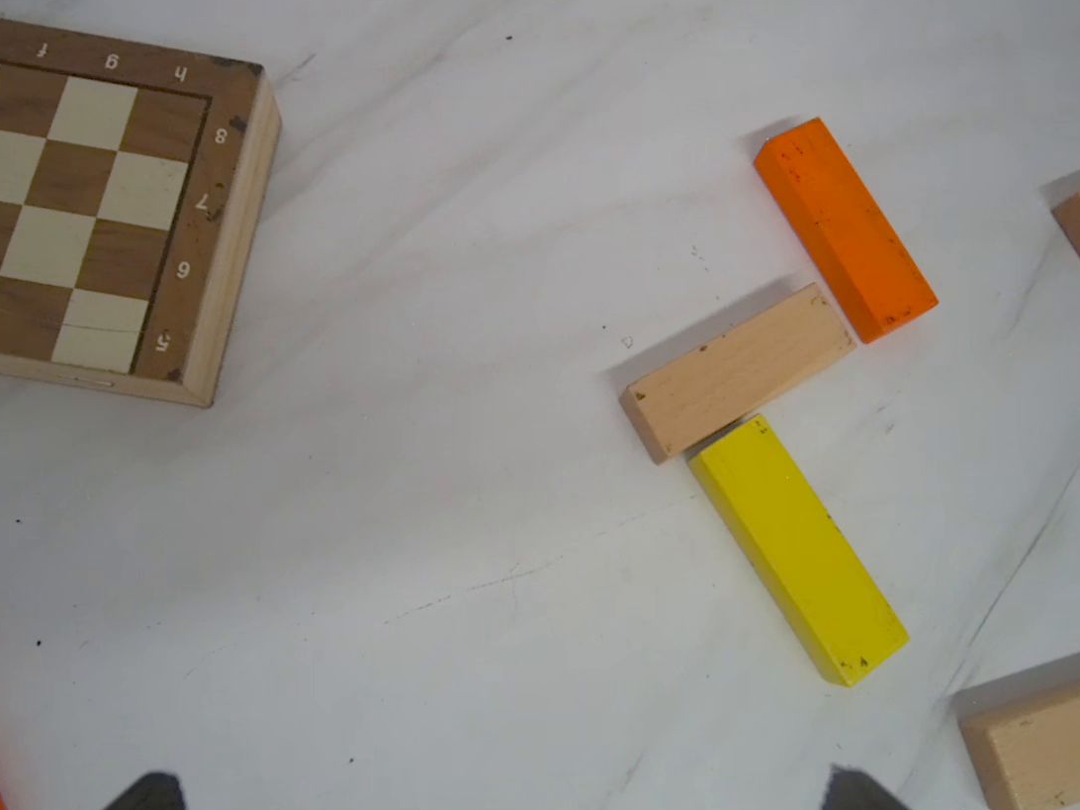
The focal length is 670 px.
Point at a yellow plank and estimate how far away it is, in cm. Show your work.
Position in the image: (848, 627)
Edge pixels: (762, 578), (837, 528)
Size in pixels = sqrt((837 - 762)**2 + (578 - 528)**2) = 90 px
Physical size ~ 3.2 cm
Depth = focal length * physical size / size in pixels = 670 * 3.2 / 90 = 23.8 cm
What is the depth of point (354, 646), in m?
0.232
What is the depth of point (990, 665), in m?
0.245
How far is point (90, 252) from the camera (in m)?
0.228
